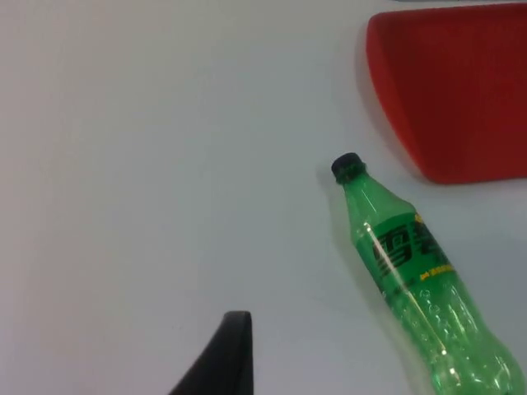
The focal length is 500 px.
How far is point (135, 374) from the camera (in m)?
0.401
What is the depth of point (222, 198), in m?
0.491
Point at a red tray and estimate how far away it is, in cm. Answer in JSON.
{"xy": [449, 66], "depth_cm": 59.5}
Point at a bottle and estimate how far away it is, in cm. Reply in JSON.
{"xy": [467, 361], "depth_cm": 37.2}
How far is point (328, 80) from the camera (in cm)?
58.3
